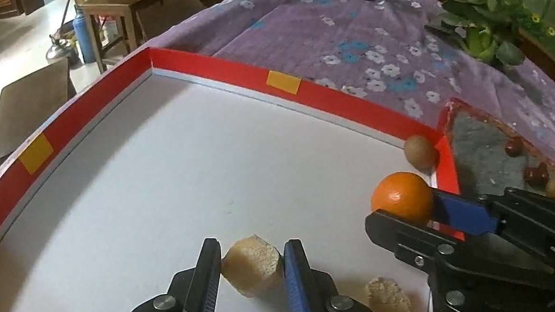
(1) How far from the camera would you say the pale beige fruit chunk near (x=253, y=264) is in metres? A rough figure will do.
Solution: 0.12
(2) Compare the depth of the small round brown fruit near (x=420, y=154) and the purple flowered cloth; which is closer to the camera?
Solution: small round brown fruit
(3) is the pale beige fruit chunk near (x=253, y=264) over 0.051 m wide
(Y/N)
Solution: N.
